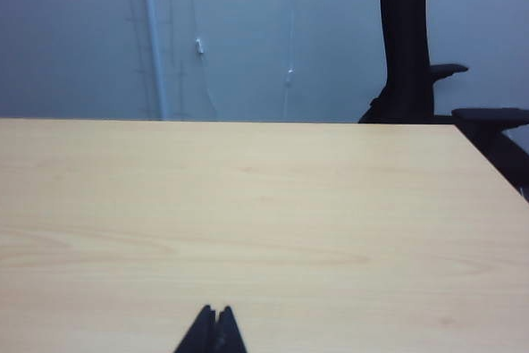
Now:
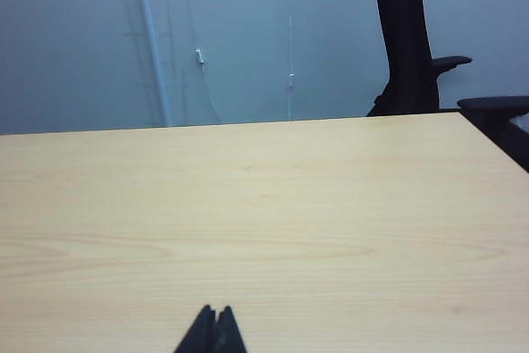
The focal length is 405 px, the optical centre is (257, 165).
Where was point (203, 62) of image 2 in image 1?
[202, 52]
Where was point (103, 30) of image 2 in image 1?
[103, 14]
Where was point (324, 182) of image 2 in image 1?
[322, 188]
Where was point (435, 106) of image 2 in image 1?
[430, 113]
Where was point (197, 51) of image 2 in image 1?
[198, 41]
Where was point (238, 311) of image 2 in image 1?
[238, 312]
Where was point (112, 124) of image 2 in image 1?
[107, 109]
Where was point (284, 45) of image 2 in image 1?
[285, 41]
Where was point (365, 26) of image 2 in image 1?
[366, 28]
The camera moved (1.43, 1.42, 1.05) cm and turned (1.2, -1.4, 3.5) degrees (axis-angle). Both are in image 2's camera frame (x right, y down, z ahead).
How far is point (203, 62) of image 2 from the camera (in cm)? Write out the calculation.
In image 1: (202, 52)
Lens distortion: small
With the camera's turn undone = (202, 52) rotated by (-1.2, 1.4, -3.5) degrees = (206, 65)
Disparity in x = 206 - 203 = 3 px, too small to triangulate
Estimated depth ≈ 189.7 cm
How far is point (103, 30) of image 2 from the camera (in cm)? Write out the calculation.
In image 1: (103, 14)
Lens distortion: small
With the camera's turn undone = (103, 14) rotated by (-1.2, 1.4, -3.5) degrees = (107, 34)
Disparity in x = 107 - 103 = 4 px, too small to triangulate
Estimated depth ≈ 182.4 cm
